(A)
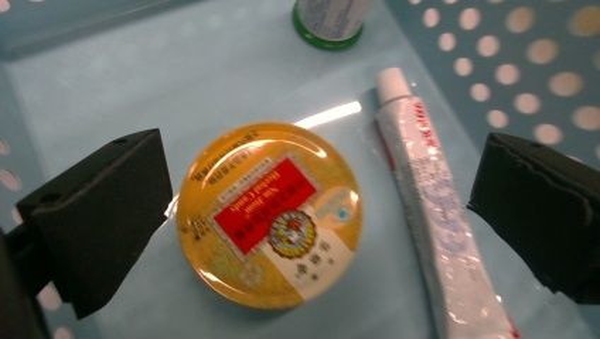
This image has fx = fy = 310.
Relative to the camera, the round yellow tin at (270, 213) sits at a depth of 115 mm.
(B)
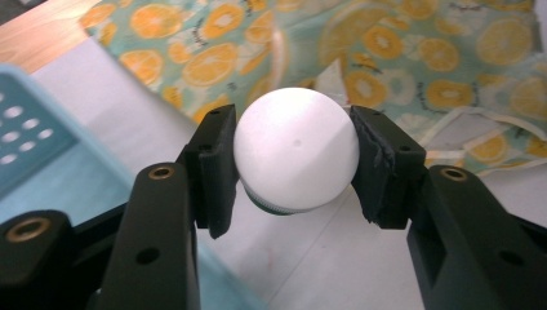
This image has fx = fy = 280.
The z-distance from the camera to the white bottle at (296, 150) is 97 mm.
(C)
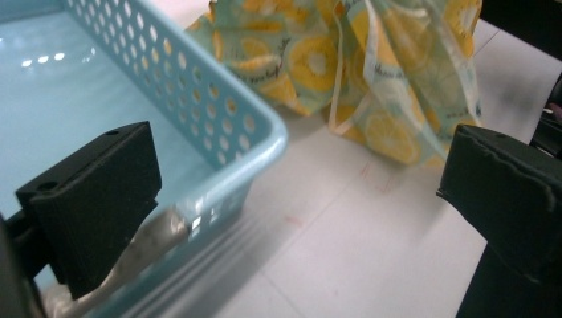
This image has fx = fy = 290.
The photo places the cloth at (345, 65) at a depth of 239 mm.
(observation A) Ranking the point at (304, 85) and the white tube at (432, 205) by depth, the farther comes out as the point at (304, 85).
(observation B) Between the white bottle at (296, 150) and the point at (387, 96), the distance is 233 mm.
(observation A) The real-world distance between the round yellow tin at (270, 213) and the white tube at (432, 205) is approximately 69 mm.
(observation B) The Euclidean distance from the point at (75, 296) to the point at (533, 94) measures 393 mm.
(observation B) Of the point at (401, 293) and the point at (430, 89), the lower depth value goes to the point at (401, 293).
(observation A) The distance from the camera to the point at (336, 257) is 115 mm.
